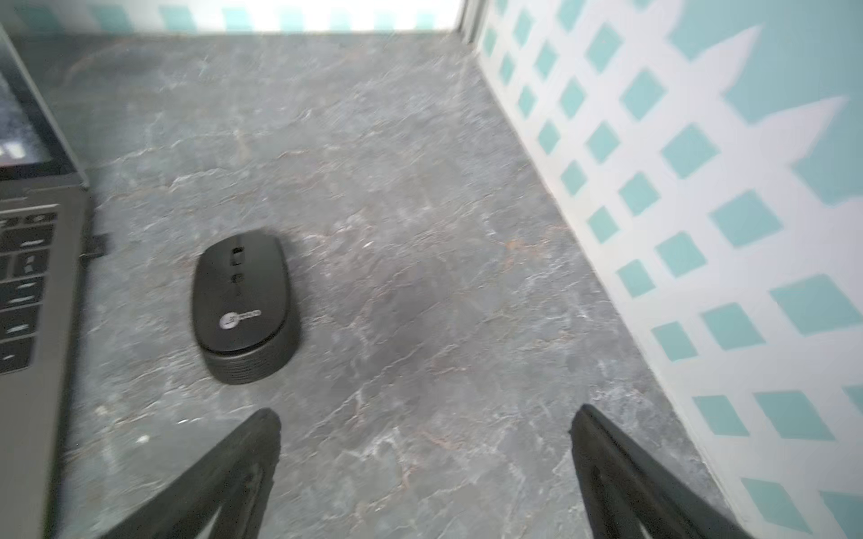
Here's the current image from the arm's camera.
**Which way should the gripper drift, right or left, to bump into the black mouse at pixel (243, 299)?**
left

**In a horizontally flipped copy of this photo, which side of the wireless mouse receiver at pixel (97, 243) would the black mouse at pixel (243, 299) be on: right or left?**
left

